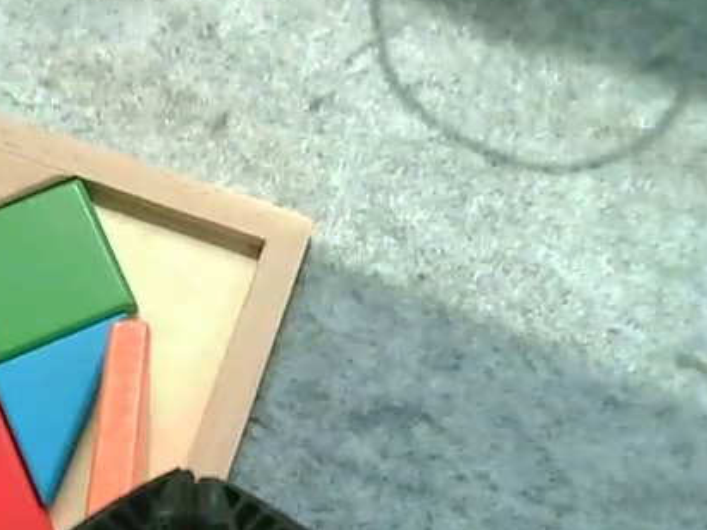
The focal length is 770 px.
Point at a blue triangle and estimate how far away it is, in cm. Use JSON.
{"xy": [47, 388], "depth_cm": 17.8}
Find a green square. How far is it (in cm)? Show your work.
Position in the image: (35, 264)
Edges: (12, 203), (64, 334)
Size in the image = sqrt((64 - 12)^2 + (334 - 203)^2) = 141 px
True size: about 3.5 cm
Depth = focal length * true size / size in the image = 770 * 3.5 / 141 = 19.1 cm
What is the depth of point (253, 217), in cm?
19.0
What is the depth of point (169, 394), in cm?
18.6
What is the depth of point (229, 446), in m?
0.178
